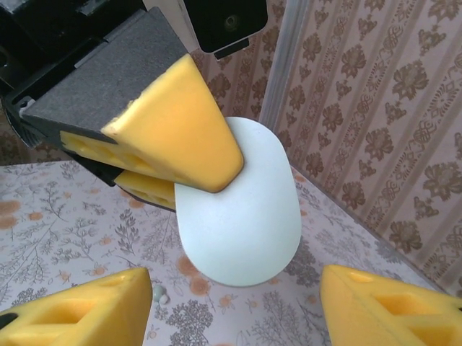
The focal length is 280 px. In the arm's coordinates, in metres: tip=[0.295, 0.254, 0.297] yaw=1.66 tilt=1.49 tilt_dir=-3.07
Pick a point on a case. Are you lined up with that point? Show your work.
Case: pixel (242, 210)
Where the gripper would land if lowered vertically: (236, 280)
Error right in the picture ≈ -0.002 m
Error up in the picture ≈ 0.007 m
Picture right, in the arm's axes = (cos(yaw), sin(yaw)) = (cos(1.66), sin(1.66)) = (-0.089, 0.996)
Picture up, in the arm's axes = (-sin(yaw), cos(yaw)) = (-0.996, -0.089)
Move = error right · picture right + error up · picture up = -0.002 · (-0.089, 0.996) + 0.007 · (-0.996, -0.089) = (-0.007, -0.003) m
Target = tip + move = (0.295, 0.254) + (-0.007, -0.003) = (0.288, 0.251) m
Length of the move = √((-0.007)² + (-0.003)²) = 0.008 m
Lined up (within 0.02 m)? 0.008 < 0.02, so yes
